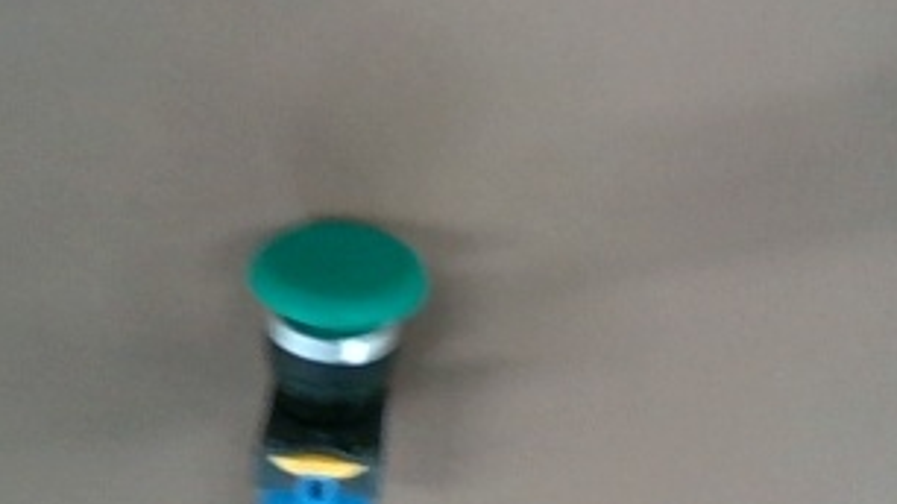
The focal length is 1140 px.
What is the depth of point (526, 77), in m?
0.249
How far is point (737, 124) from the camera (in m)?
0.255
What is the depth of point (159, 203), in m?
0.261
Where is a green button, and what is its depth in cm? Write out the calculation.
Position in the image: (329, 276)
Endpoints: (250, 278), (426, 278)
Size in the image = 426 - 250 = 176 px
Physical size ≈ 3.8 cm
Distance from the camera = focal length × physical size / size in the image = 1140 × 3.8 / 176 = 24.6 cm
